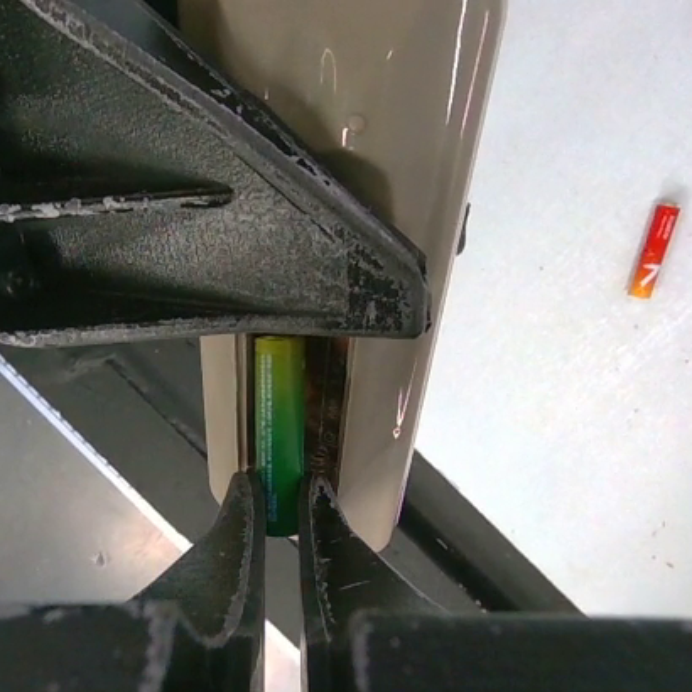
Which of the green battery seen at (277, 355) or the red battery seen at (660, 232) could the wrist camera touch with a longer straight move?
the red battery

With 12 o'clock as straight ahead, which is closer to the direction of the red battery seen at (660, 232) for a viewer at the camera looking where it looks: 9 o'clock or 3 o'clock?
3 o'clock

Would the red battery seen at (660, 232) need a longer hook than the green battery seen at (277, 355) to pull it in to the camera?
yes

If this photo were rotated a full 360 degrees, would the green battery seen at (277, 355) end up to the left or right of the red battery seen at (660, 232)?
left

